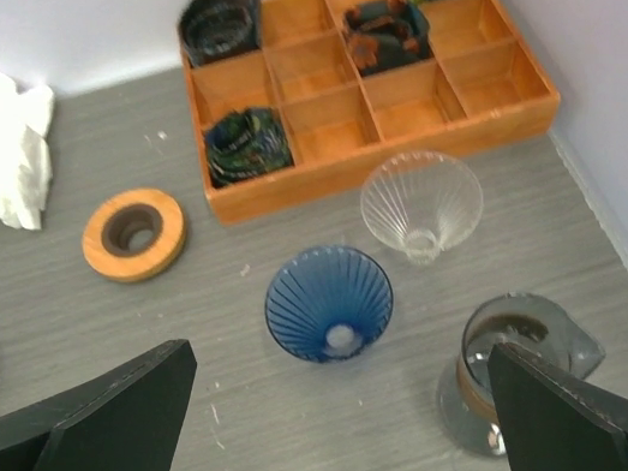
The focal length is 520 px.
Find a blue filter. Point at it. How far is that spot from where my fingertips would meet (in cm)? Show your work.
Where the fingertips would meet: pixel (337, 354), depth ≈ 14.9 cm
Blue filter: pixel (330, 291), depth ≈ 42.7 cm
Forward = object depth - fingertip depth = 42.7 - 14.9 = 27.8 cm
Right of the fingertips ≈ -1.1 cm
Down from the fingertips ≈ -1.8 cm
Distance = sqrt(forward^2 + right^2 + down^2) = sqrt(27.8^2 + (-1.1)^2 + (-1.8)^2) = 27.9 cm
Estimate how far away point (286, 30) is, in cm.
60.4
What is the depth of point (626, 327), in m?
0.434
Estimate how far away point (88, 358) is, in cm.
47.1
